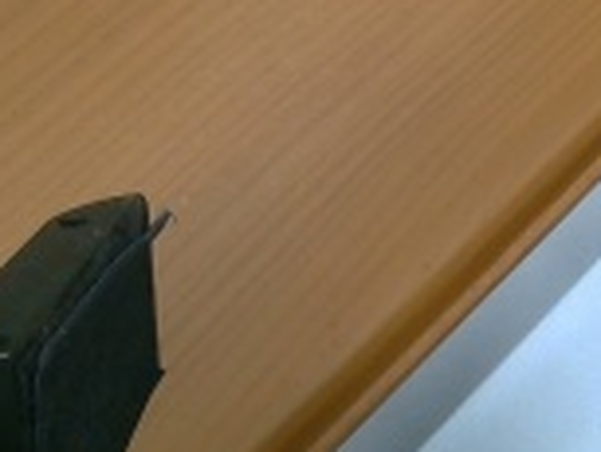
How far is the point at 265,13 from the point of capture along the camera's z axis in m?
0.16

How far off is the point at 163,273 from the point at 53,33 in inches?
2.01

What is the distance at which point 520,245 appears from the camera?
5.38 inches

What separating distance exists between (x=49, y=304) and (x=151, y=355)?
25 millimetres

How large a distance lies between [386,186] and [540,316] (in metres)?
0.03

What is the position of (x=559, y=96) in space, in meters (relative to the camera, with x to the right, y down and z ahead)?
(0.047, -0.023, 0.150)

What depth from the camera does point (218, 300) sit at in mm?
138

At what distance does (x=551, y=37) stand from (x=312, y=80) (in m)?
0.04

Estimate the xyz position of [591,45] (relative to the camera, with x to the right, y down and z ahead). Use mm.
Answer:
(54, -33, 154)

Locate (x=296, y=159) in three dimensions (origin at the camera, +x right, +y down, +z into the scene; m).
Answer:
(0.000, -0.012, 0.147)

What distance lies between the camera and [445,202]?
0.470ft

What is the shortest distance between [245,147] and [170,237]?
0.02 metres

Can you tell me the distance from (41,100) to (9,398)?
0.301 feet

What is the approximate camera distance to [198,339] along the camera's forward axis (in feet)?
0.44

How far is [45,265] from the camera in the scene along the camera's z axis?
84 millimetres

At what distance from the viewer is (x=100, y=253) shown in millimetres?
86

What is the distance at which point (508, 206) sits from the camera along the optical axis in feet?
0.47

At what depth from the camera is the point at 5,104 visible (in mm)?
151
